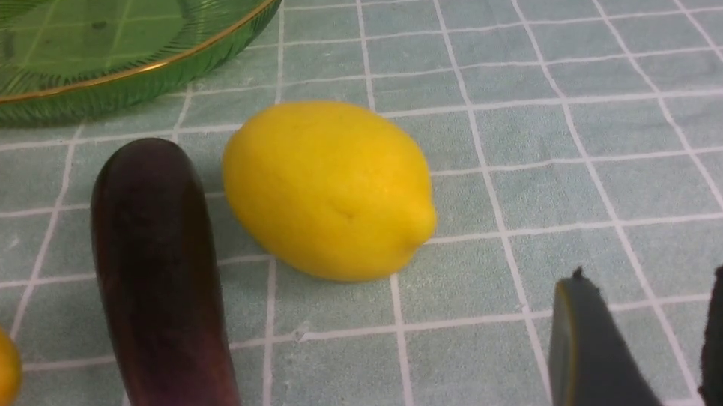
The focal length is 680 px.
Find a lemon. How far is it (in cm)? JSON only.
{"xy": [325, 169], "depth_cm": 23.6}
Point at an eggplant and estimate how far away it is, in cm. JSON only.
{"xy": [152, 237], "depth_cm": 22.3}
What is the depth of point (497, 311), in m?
0.26
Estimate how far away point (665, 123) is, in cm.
33.2
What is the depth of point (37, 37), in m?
0.41
